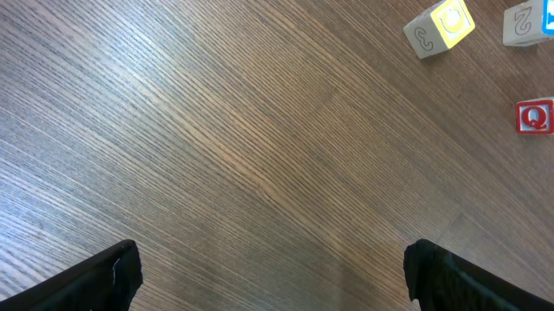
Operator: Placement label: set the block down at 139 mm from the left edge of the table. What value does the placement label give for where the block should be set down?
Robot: 139 mm
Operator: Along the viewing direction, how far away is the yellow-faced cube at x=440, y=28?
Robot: 7.9 inches
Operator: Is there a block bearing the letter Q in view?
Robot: Yes, a block bearing the letter Q is in view.
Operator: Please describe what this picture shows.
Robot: The picture shows a brown wood-grain surface with three lettered or numbered blocks toward the upper right and two black gripper fingers at the bottom corners.
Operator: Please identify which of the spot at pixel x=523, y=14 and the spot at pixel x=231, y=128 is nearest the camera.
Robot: The spot at pixel x=231, y=128
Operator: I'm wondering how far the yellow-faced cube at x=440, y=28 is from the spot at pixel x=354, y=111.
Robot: 3.3 inches
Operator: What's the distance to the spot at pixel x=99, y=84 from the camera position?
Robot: 7.0 inches
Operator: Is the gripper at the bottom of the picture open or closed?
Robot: The gripper is open, with its two fingers spread apart.
